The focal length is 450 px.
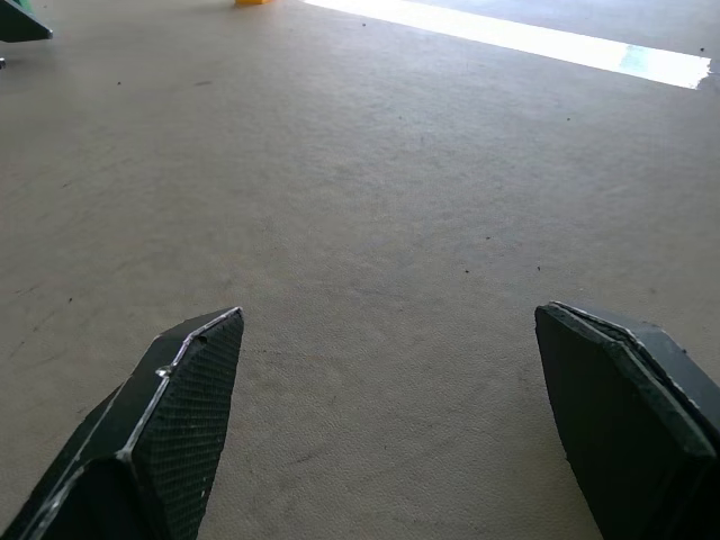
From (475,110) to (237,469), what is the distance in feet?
0.607

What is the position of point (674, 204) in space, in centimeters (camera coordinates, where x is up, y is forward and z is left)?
(2.3, 15.2, -11.0)

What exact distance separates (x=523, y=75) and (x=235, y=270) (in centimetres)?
19.6

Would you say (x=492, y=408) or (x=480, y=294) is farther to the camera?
(x=480, y=294)

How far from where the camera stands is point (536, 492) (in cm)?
8.7

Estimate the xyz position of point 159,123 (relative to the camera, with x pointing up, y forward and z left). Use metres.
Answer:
(0.069, 0.209, 0.091)

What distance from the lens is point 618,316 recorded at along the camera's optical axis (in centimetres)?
7.7

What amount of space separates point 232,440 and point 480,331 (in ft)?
0.215

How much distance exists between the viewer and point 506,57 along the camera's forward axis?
0.860 ft

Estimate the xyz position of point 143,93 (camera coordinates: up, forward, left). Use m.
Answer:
(0.094, 0.235, 0.111)

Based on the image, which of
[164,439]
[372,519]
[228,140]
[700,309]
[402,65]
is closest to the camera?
[164,439]

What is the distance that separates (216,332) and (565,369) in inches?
2.62

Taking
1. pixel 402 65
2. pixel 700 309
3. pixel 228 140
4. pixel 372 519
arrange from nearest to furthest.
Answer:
pixel 372 519 < pixel 700 309 < pixel 228 140 < pixel 402 65

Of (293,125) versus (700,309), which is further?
(293,125)

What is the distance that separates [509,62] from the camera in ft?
0.839

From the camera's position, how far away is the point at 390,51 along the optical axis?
279mm

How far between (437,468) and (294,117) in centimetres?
17.1

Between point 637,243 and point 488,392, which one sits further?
point 637,243

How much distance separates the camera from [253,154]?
7.29 inches

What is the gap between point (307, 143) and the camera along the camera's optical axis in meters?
0.191

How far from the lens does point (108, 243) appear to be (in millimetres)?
147

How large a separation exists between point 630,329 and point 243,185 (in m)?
0.136

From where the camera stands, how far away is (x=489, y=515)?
0.084 meters
